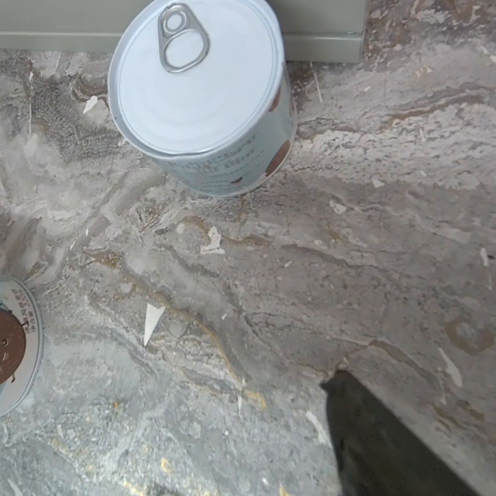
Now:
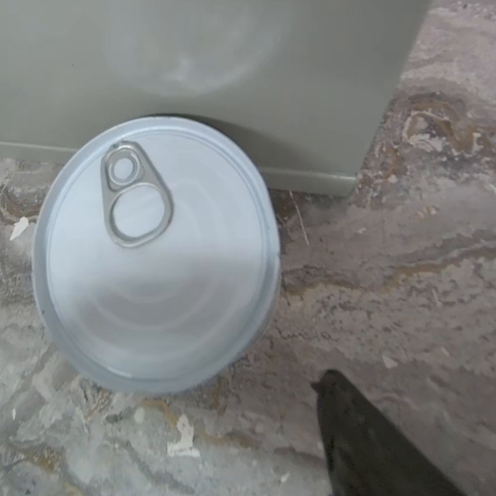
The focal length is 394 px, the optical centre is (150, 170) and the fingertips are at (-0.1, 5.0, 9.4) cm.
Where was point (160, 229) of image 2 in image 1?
[200, 58]
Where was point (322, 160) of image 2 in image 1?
[331, 21]
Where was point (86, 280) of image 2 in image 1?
[147, 97]
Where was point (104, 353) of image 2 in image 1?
[160, 140]
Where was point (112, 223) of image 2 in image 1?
[165, 59]
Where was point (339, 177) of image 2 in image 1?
[347, 38]
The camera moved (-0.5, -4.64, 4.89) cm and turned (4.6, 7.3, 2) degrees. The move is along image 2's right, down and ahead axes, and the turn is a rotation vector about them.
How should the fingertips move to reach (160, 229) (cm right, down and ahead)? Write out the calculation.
Same point in image 1: (200, 58)
Lens distortion: small, but non-square pixels can throw off triangulation
Depth ≈ 11.6 cm
Right of the camera = (x - centre x) × depth / focal length = (160 - 150) × 11.6 / 394 = 0.3 cm
Down from the camera = (y - centre y) × depth / focal length = (229 - 170) × 11.6 / 394 = 1.7 cm
From the fingertips = (right, down, depth) - fingertips = (0.3, 1.7, 11.6) - (-0.1, 5.0, 9.4) = (0.4, -3.3, 2.2) cm
If I closed now, would that point be between the fingertips? no
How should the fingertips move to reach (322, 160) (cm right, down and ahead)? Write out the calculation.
Same point in image 1: (331, 21)
Lens distortion: small, but non-square pixels can throw off triangulation
Depth ≈ 13.7 cm
Right of the camera = (x - centre x) × depth / focal length = (322 - 150) × 13.7 / 394 = 6.0 cm
Down from the camera = (y - centre y) × depth / focal length = (160 - 170) × 13.7 / 394 = -0.3 cm
From the fingertips = (right, down, depth) - fingertips = (6.0, -0.3, 13.7) - (-0.1, 5.0, 9.4) = (6.1, -5.3, 4.3) cm
If I closed now, would that point be between the fingertips? no
